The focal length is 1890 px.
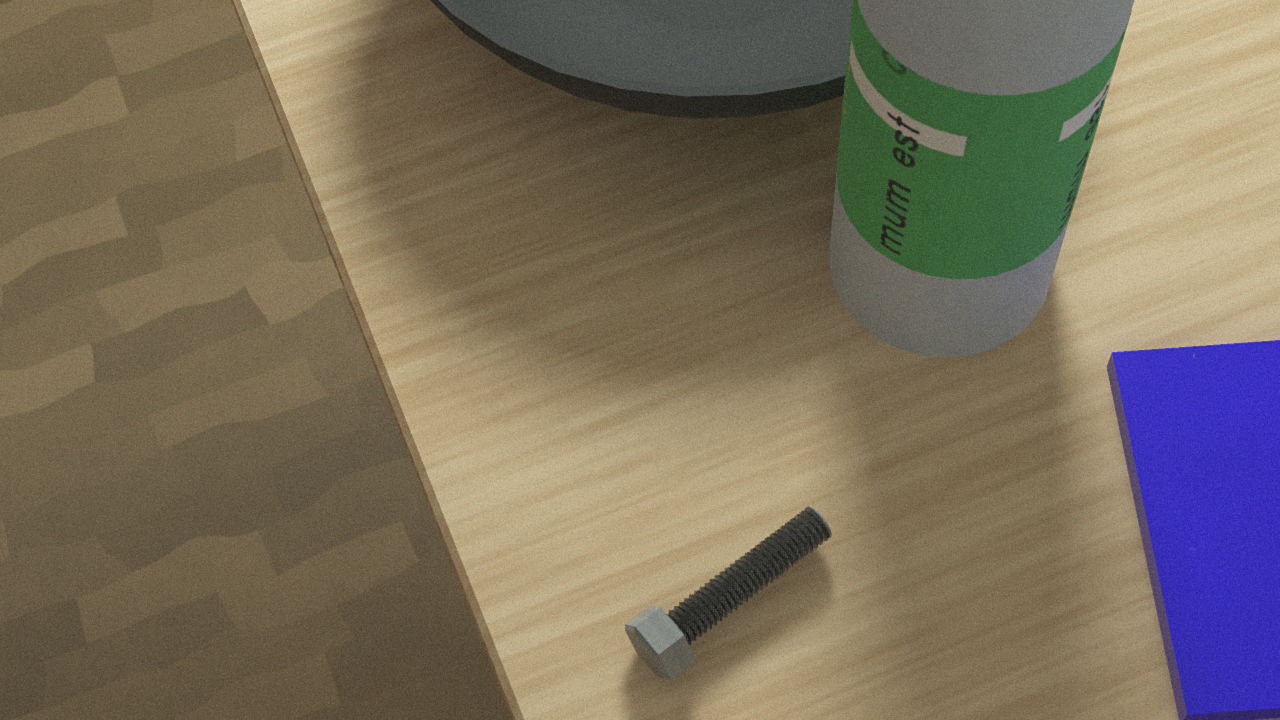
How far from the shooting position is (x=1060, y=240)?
476mm

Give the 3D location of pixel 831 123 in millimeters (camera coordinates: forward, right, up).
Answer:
(536, 54, 67)

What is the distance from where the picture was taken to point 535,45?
532 mm

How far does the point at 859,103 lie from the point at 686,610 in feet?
0.42

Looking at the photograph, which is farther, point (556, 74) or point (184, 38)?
point (184, 38)

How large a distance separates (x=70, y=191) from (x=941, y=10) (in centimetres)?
136.8

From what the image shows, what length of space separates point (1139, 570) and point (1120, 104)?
0.466ft

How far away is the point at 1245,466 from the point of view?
0.47 m

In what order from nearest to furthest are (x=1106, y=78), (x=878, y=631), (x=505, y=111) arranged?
(x=1106, y=78), (x=878, y=631), (x=505, y=111)

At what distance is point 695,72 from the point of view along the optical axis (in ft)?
1.77

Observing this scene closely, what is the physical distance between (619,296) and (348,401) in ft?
3.40

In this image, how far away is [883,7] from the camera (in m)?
0.40

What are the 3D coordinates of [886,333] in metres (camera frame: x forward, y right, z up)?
(0.498, 0.065, 0.007)

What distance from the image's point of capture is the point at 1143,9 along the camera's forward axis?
1.810 feet

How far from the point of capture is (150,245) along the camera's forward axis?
160.1cm

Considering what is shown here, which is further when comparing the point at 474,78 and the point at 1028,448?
the point at 474,78

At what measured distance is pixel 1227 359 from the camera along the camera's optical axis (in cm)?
48.7
